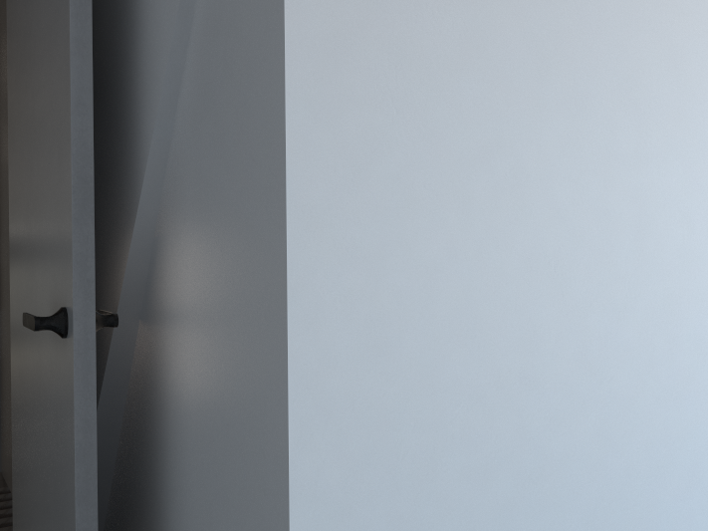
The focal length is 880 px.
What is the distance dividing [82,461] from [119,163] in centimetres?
61

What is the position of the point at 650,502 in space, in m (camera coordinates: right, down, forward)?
(0.52, 0.42, 1.53)

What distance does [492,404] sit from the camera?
1360mm

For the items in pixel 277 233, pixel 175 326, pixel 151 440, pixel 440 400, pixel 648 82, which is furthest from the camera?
pixel 151 440

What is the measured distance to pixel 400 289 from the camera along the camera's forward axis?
128cm

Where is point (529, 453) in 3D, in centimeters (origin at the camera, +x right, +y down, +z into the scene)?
(28, 30, 140)

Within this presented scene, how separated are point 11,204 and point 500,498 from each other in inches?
64.9

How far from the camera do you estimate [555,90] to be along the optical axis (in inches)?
55.8

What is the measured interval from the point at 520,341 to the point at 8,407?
11.2 ft

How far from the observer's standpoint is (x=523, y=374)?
4.56 ft

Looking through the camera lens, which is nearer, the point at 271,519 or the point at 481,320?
the point at 271,519

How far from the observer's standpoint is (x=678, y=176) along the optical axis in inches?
61.4

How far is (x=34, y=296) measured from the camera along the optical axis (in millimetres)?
2061

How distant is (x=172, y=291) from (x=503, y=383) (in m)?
0.68

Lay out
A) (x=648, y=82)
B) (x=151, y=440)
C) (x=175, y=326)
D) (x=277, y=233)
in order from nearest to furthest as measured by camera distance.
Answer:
(x=277, y=233) < (x=648, y=82) < (x=175, y=326) < (x=151, y=440)

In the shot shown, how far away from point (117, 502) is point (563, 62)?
1.48 m

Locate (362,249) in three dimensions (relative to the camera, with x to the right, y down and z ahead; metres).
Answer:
(0.01, -0.02, 1.25)

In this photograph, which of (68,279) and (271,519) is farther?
(68,279)

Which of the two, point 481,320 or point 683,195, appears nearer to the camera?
point 481,320

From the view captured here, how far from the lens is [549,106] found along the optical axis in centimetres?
141

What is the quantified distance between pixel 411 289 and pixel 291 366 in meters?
0.22

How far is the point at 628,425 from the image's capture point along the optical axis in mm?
1502

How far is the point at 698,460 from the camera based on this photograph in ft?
5.21
